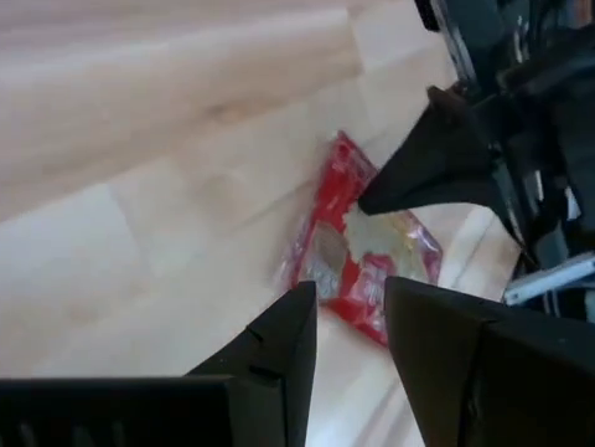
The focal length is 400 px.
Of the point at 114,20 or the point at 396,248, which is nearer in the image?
the point at 114,20

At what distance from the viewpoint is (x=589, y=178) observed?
0.572 ft

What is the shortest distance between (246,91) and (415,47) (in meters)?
0.21

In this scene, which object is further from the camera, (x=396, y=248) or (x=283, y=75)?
(x=396, y=248)

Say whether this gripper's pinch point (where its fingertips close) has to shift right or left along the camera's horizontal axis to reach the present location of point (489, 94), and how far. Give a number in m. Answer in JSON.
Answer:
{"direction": "right", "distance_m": 0.081}

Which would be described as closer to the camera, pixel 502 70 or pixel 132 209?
pixel 132 209

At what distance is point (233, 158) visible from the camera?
19.2 cm

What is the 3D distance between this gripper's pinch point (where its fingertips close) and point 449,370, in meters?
0.05

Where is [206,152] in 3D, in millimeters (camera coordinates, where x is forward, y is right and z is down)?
(181, -40, -32)

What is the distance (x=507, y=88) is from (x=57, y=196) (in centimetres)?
19.8

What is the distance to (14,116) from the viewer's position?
0.420 feet

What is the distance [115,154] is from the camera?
5.97 inches

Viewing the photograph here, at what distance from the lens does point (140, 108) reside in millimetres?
159

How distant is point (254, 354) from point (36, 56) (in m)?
0.13

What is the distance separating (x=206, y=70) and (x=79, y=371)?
0.433ft

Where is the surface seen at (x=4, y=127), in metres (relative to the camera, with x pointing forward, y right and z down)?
(0.126, -0.090, -0.030)

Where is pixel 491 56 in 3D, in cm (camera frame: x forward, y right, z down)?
(19.3, 9.5, -8.2)

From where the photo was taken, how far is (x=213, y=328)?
0.594ft

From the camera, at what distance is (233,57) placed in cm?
19.4

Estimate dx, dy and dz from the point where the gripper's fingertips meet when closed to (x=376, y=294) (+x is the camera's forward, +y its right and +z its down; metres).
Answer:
(0.153, 0.038, 0.027)

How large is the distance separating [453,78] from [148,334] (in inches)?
14.89

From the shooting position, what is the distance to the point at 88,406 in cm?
3.8

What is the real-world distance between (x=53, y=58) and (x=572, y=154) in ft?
0.69

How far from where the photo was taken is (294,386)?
7.2 centimetres

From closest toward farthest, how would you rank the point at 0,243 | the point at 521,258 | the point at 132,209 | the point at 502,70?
the point at 0,243, the point at 132,209, the point at 502,70, the point at 521,258

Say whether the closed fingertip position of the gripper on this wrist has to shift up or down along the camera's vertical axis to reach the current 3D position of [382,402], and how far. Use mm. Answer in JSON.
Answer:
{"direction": "down", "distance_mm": 109}

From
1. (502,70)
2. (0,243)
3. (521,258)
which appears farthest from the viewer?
(521,258)
